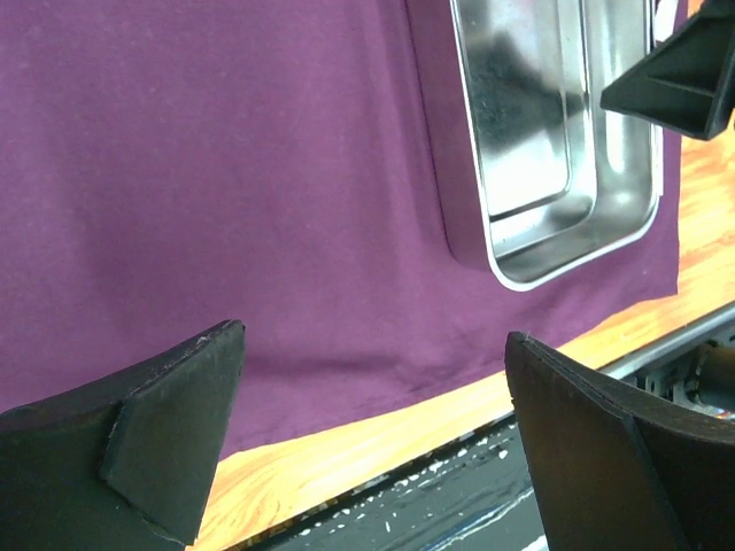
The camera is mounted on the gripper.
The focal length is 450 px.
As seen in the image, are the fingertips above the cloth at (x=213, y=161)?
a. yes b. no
b. no
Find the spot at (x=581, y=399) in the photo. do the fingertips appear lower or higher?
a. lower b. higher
b. higher
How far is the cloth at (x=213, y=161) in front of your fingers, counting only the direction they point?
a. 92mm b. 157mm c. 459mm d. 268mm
a. 92mm
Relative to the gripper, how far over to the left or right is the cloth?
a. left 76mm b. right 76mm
a. left 76mm
